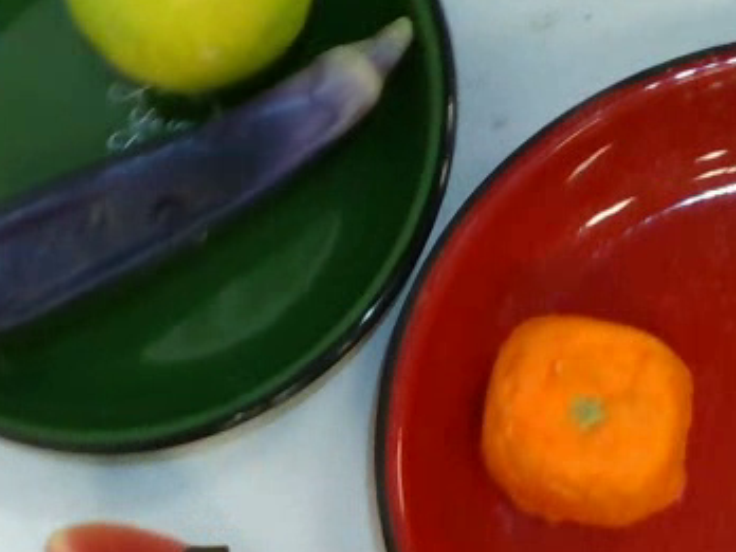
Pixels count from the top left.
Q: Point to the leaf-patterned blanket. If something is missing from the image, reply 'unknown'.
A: unknown
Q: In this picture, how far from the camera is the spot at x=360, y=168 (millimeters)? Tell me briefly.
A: Approximately 433 millimetres.
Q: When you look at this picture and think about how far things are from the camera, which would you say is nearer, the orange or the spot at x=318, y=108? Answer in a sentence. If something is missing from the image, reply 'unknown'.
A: The orange is nearer the lens.
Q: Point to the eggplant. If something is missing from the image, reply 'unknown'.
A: x=106, y=225
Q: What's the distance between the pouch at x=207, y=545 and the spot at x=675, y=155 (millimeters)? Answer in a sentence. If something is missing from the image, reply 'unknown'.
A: unknown
